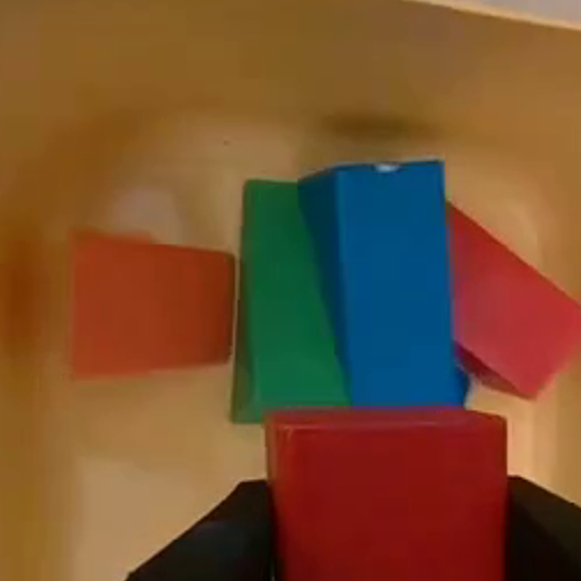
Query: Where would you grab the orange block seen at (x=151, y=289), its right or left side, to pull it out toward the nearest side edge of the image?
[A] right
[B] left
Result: [B] left
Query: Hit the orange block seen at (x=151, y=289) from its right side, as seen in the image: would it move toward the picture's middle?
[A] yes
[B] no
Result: [B] no
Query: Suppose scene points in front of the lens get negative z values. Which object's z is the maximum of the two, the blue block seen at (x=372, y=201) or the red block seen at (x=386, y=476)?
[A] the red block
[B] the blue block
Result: [A] the red block
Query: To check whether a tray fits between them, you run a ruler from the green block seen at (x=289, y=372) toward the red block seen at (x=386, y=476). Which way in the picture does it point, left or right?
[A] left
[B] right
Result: [B] right
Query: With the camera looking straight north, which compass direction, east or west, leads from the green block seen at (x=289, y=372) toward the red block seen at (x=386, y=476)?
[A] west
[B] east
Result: [B] east
